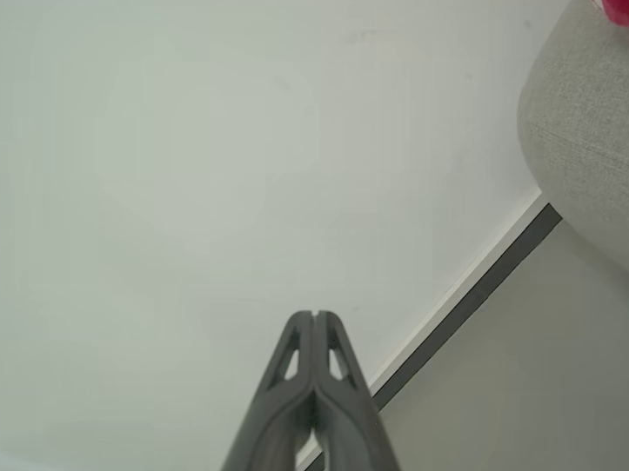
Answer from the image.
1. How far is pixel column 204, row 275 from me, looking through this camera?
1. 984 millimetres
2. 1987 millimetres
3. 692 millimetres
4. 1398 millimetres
3
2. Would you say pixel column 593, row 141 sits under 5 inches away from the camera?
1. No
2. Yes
1
